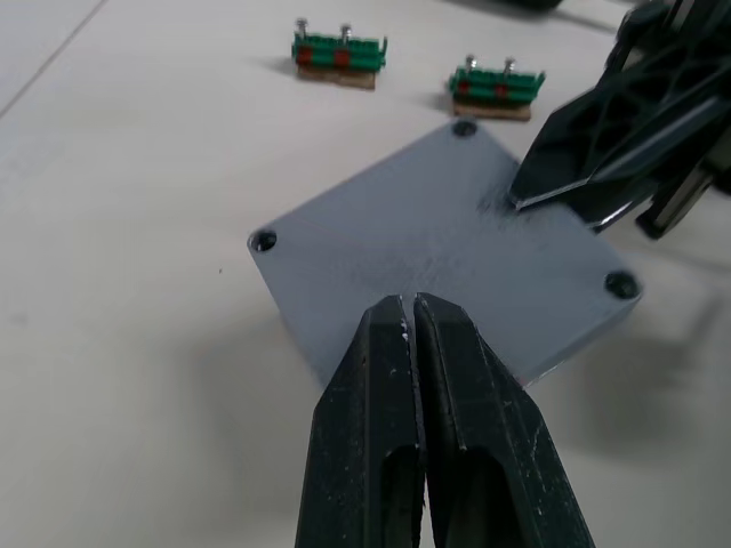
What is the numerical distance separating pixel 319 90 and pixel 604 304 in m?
0.186

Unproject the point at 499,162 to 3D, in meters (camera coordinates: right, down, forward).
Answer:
(0.036, -0.030, 0.122)

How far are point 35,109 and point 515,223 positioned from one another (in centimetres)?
22.0

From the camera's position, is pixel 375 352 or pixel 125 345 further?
pixel 125 345

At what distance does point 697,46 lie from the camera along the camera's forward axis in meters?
0.114

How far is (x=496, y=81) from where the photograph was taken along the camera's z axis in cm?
22.8

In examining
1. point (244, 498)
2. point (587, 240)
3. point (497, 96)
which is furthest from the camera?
point (497, 96)

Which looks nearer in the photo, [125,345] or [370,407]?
[370,407]

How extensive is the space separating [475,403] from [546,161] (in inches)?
3.15

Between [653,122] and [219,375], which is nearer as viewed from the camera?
[653,122]

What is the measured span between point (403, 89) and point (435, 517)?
22.5 cm

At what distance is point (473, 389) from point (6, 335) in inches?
6.44

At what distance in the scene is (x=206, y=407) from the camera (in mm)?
146

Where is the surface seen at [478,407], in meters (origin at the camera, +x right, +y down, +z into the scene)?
(0.015, 0.019, 0.062)

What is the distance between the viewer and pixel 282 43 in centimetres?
24.8

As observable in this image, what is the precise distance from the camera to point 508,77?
22.9 centimetres

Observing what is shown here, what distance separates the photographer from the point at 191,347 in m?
0.156

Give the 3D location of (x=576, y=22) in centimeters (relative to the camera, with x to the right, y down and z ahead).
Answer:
(14.2, -17.0, 30.0)

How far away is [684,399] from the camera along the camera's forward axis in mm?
170

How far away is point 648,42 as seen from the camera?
5.58 inches

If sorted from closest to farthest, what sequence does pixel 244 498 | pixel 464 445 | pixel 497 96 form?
pixel 464 445
pixel 244 498
pixel 497 96

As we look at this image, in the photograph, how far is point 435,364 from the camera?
70 mm

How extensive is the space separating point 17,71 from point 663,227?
293mm
